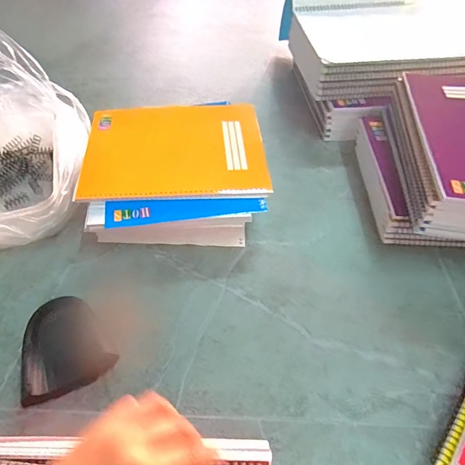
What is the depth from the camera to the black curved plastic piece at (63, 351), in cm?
41.3
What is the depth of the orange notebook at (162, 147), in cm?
54.9
